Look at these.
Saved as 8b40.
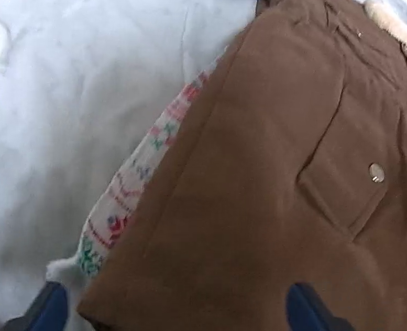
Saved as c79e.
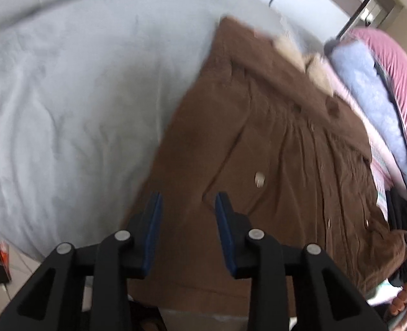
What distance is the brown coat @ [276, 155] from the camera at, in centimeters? 28.0 centimetres
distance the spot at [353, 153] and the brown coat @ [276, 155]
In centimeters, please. 32.0 centimetres
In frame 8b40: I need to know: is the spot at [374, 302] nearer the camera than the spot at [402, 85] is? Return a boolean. true
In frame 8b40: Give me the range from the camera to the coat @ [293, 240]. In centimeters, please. 14.8 centimetres
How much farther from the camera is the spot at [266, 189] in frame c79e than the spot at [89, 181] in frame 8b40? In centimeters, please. 8.8 centimetres
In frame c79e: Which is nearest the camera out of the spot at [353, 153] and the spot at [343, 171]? the spot at [343, 171]
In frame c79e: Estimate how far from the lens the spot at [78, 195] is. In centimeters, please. 16.9 centimetres
